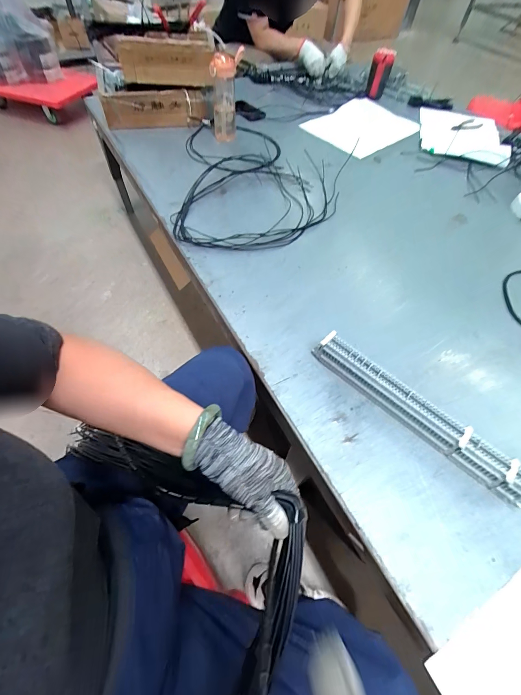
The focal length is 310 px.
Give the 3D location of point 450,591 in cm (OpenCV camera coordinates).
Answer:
(25.2, 32.4, 41.3)

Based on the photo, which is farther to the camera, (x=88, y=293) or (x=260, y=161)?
(x=88, y=293)

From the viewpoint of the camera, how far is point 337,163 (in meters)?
1.030

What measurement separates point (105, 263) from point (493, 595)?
1.584 metres

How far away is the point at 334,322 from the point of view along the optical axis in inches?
26.00

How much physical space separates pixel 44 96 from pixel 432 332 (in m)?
2.271

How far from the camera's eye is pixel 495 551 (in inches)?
17.45

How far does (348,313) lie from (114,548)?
0.569 m

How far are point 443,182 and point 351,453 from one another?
40.71 inches

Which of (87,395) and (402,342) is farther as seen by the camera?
(402,342)

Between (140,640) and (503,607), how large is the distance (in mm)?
451

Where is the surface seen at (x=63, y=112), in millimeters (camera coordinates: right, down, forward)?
(-1043, -1243, 1645)

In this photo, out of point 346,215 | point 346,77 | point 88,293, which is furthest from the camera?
point 346,77

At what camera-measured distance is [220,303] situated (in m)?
0.659

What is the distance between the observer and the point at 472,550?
0.441 meters

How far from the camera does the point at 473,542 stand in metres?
0.447

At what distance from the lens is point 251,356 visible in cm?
59.4

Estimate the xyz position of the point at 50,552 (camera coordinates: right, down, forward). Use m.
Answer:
(-0.122, 0.119, 0.182)

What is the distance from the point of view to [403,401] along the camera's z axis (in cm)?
51.6

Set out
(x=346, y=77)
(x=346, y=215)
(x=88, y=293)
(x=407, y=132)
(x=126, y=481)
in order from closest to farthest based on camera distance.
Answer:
1. (x=126, y=481)
2. (x=346, y=215)
3. (x=88, y=293)
4. (x=407, y=132)
5. (x=346, y=77)

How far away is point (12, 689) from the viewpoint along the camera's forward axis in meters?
0.141

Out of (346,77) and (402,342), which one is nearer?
(402,342)

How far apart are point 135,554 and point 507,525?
0.520 metres
